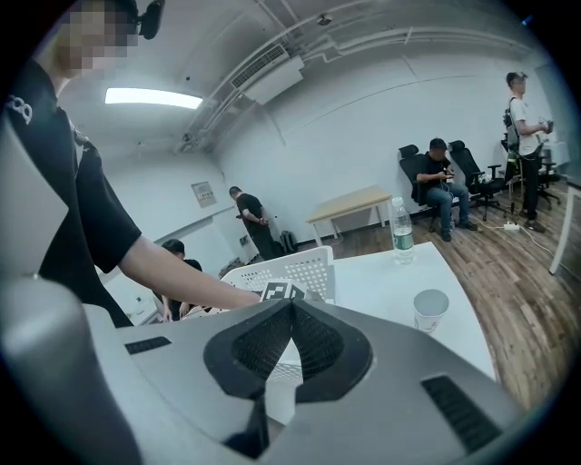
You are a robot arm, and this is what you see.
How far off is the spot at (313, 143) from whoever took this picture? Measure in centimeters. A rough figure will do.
The camera is 213 cm from the spot at (313, 143).
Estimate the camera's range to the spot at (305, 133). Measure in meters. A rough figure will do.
2.09 m.
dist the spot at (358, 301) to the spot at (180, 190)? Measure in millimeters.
Looks like 3165 mm.
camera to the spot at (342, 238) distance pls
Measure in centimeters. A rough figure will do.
That's 249 cm.
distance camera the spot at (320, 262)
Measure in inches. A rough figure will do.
The spot at (320, 262) sits about 14 in away.
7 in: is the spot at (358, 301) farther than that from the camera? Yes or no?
yes
